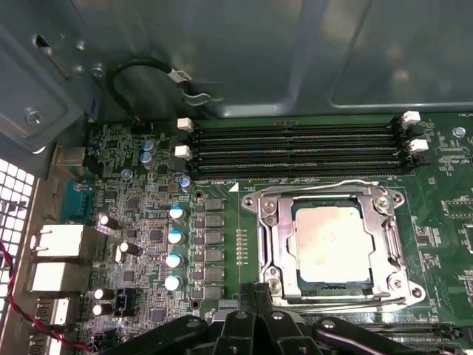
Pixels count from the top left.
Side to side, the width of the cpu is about 0.05m.
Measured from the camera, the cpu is 0.17m away.
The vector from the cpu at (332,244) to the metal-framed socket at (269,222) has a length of 0.04m.
